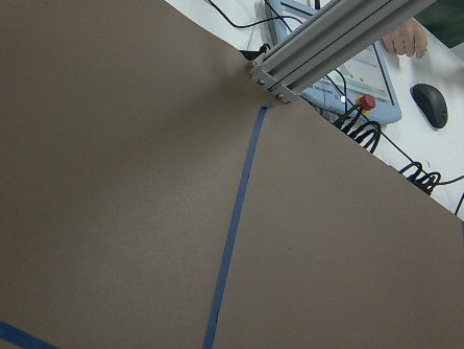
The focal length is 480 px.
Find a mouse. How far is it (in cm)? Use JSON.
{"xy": [426, 95], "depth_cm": 106.1}
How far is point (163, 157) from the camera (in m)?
0.488
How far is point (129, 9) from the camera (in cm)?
55.9
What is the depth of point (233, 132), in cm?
56.0
